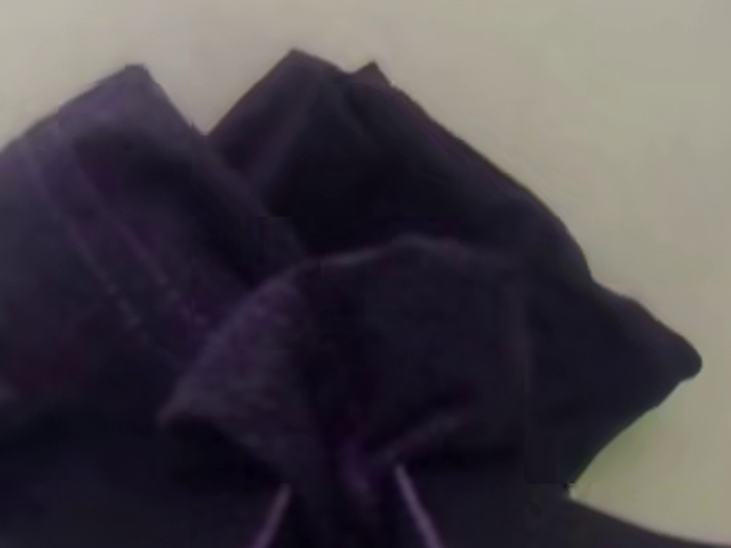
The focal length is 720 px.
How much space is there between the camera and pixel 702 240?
1.006ft

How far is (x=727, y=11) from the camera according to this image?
1.203 feet

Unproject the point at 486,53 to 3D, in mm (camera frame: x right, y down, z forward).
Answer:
(52, -95, 296)

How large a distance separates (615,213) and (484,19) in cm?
10.2

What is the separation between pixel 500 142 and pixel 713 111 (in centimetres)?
13.8

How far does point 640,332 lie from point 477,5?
0.535 ft

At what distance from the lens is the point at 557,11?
318 mm

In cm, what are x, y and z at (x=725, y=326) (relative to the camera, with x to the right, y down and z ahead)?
(16.4, 2.4, 29.8)

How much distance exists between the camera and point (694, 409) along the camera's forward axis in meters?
0.280

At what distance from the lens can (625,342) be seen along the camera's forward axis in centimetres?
22.6

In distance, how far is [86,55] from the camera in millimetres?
241

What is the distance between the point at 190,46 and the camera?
0.837 ft

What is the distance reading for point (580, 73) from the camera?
310 millimetres

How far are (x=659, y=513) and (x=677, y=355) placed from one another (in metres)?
0.073

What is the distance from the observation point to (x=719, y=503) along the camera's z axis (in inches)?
10.68

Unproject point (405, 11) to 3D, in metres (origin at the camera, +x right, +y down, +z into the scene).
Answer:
(0.017, -0.111, 0.289)

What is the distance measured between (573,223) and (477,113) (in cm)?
6.0
